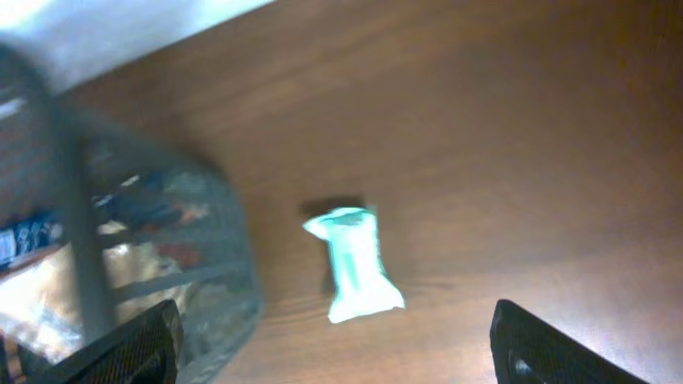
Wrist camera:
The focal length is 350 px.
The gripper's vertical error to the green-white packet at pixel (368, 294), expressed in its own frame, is 191 mm down.
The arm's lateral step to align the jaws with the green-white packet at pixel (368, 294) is 32 mm to the right.
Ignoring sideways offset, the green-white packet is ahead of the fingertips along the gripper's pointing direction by 229 mm.
